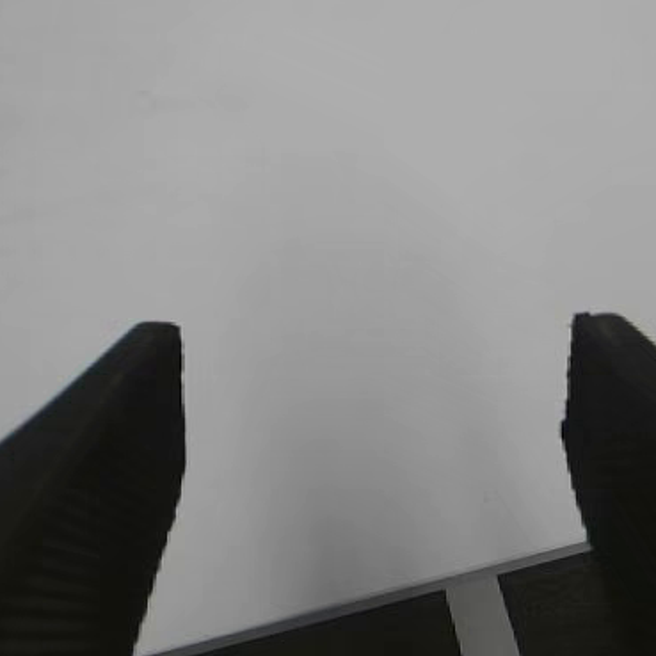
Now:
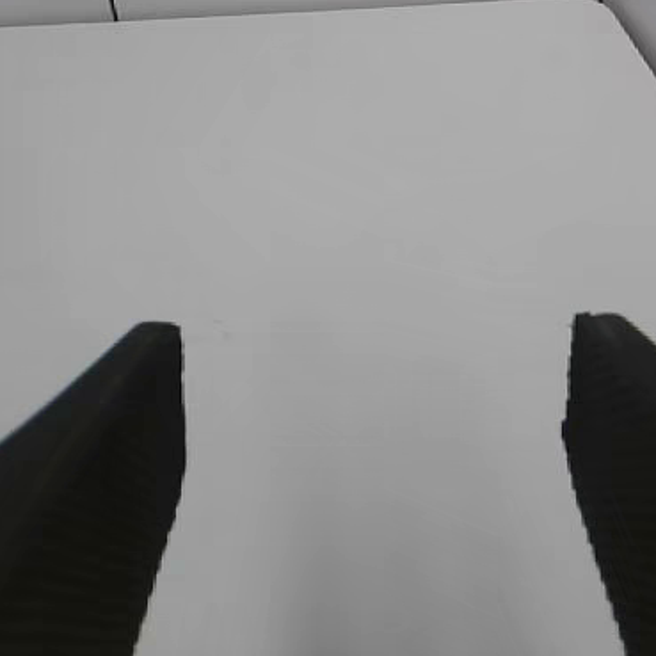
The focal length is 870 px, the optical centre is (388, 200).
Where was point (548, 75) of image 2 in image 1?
out of view
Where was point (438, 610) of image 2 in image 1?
[365, 315]
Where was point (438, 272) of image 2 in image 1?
[359, 42]
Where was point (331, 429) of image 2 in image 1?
[265, 181]
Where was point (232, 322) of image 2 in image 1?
[165, 96]
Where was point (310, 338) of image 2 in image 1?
[240, 106]
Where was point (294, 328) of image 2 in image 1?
[225, 98]
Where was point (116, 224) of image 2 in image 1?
[43, 14]
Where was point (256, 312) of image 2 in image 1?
[188, 86]
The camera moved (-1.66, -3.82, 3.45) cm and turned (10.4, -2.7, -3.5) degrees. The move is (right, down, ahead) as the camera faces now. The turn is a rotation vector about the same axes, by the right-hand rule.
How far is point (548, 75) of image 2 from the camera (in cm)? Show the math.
In image 1: out of view, so can't triangulate
Depth ≈ 62.3 cm
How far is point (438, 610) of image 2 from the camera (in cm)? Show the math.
In image 1: (365, 315)
Lens distortion: small
Corrected for the turn = (365, 315) rotated by (-10.4, 2.7, 3.5) degrees = (394, 481)
Disparity in y = 481 - 610 = -129 px
Pixels from centre = 481 - 200 = 281 px
Depth = (focal length · move down - pixels from centre · move ahead) / disparity = (870 · (-3.82) - 281 · 3.45) / (-129) = (-3323.4 - 969.45) / (-129) = -4292.85 / (-129) = 33.3 cm
